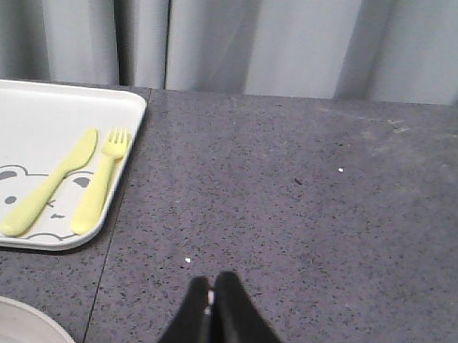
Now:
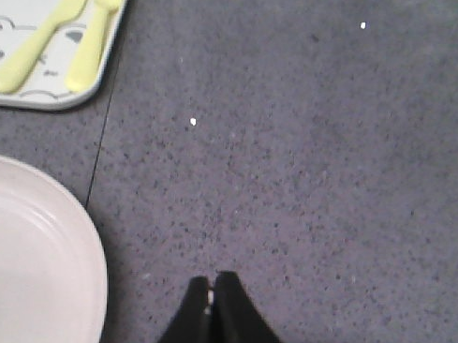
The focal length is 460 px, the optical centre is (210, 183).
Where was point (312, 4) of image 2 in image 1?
[294, 151]
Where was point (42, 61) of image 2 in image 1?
[51, 205]
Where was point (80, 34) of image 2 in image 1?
[87, 180]
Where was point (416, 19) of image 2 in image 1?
[388, 164]
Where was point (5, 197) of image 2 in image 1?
[4, 340]
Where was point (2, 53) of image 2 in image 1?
[14, 199]
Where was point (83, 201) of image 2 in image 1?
[79, 342]
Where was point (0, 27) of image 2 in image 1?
[15, 174]
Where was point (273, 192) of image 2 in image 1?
hidden
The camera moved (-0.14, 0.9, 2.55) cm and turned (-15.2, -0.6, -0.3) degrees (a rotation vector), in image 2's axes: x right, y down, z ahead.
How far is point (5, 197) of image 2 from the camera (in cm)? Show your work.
Same point in image 1: (4, 340)
Lens distortion: small
Corrected for the turn = (4, 340) rotated by (15.2, 0.6, 0.3) degrees = (20, 211)
Shift in x = 20 - 5 = 15 px
Pixels from centre = 20 - 210 = -190 px
Depth = (focal length · move right - pixels from centre · move ahead) / shift = (460 · (-0.14) - (-190) · 2.55) / 15 = (-64.4 - (-484.5)) / 15 = 420.1 / 15 = 28.0 cm
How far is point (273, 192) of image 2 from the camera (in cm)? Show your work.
Same point in image 1: hidden, so can't triangulate
Depth ≈ 30.9 cm
